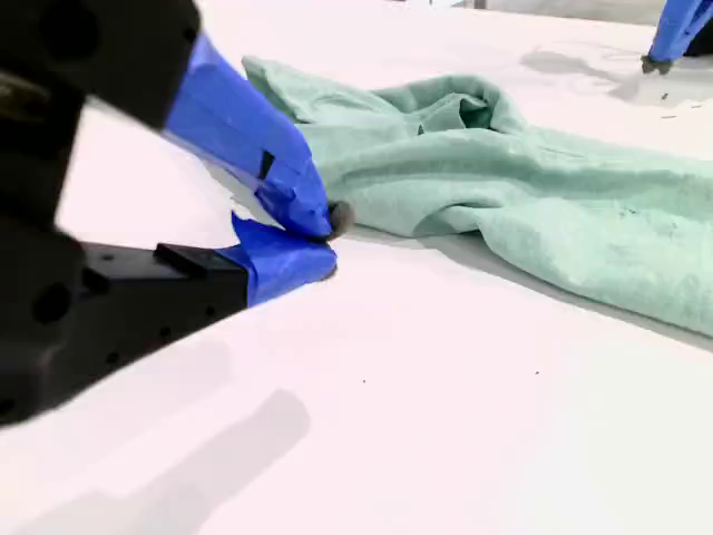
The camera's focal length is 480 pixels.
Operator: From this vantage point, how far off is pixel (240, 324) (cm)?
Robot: Somewhere near 18.8 centimetres.
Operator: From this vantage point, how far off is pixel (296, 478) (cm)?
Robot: Somewhere near 13.6 centimetres.
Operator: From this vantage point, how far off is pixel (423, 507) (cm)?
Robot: Somewhere near 13.0 centimetres.
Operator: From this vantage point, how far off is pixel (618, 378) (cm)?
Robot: Somewhere near 16.7 centimetres.
